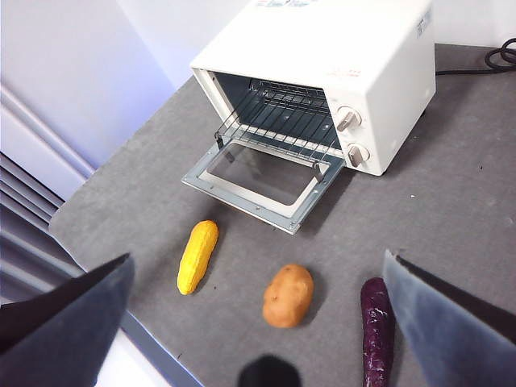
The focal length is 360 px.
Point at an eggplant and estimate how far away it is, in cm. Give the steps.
Pixel: (377, 330)
Edge pixels: (363, 332), (394, 331)
Apparent size = sqrt((394 - 363)^2 + (332 - 331)^2) = 31 px
Actual size: about 3.8 cm
Depth = focal length * actual size / apparent size = 360 * 3.8 / 31 = 44.1 cm
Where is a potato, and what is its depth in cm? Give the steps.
Pixel: (288, 295)
Edge pixels: (277, 327), (298, 264)
Apparent size = sqrt((298 - 277)^2 + (327 - 264)^2) = 66 px
Actual size: about 9.1 cm
Depth = focal length * actual size / apparent size = 360 * 9.1 / 66 = 49.6 cm
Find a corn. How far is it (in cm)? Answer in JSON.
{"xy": [197, 257], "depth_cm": 61.5}
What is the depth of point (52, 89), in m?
1.36
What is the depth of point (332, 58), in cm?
51.9
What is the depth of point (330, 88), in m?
0.49
